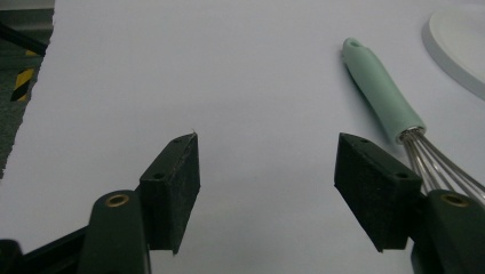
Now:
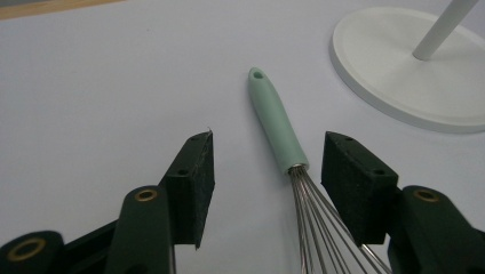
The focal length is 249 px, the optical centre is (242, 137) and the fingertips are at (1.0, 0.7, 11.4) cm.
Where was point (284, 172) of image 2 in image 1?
[395, 136]
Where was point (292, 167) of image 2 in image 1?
[406, 130]
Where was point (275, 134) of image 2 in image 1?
[381, 97]
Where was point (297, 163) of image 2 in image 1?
[414, 126]
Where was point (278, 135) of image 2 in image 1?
[386, 98]
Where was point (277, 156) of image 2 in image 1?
[383, 121]
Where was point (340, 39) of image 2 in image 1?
[436, 25]
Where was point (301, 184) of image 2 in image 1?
[418, 148]
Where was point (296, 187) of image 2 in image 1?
[412, 152]
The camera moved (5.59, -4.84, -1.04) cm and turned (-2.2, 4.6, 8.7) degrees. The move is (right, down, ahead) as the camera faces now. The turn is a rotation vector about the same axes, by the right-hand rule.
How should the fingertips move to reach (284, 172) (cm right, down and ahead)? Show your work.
Same point in image 1: (395, 136)
Lens distortion: small
With the camera's turn undone = (395, 136) rotated by (2.2, -4.6, -8.7) degrees = (367, 106)
Disparity in x = 367 - 284 = 83 px
Pixels from centre = 367 - 242 = 125 px
Depth = (focal length * move right - pixels from centre * move ahead) / disparity = (249 * 5.59 - 125 * (-1.04)) / 83 = (1391.91 - (-130)) / 83 = 1521.91 / 83 = 18.3 cm
Right of the camera = (x - centre x) * depth / focal length = (284 - 242) * 18.3 / 249 = 3.1 cm
Down from the camera = (y - centre y) * depth / focal length = (172 - 137) * 18.3 / 249 = 2.6 cm
Offset = (right, down, depth) - fingertips = (3.1, 2.6, 18.3) - (1.0, 0.7, 11.4) = (2.1, 1.9, 6.9) cm
Would closing now pinch that exact spot? no
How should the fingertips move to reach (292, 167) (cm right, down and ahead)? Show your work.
Same point in image 1: (406, 130)
Lens distortion: small
With the camera's turn undone = (406, 130) rotated by (2.2, -4.6, -8.7) degrees = (376, 99)
Disparity in x = 376 - 292 = 84 px
Pixels from centre = 376 - 242 = 134 px
Depth = (focal length * move right - pixels from centre * move ahead) / disparity = (249 * 5.59 - 134 * (-1.04)) / 84 = (1391.91 - (-139.36)) / 84 = 1531.27 / 84 = 18.2 cm
Right of the camera = (x - centre x) * depth / focal length = (292 - 242) * 18.2 / 249 = 3.7 cm
Down from the camera = (y - centre y) * depth / focal length = (167 - 137) * 18.2 / 249 = 2.2 cm
Offset = (right, down, depth) - fingertips = (3.7, 2.2, 18.2) - (1.0, 0.7, 11.4) = (2.7, 1.5, 6.8) cm
Would closing now pinch that exact spot? no
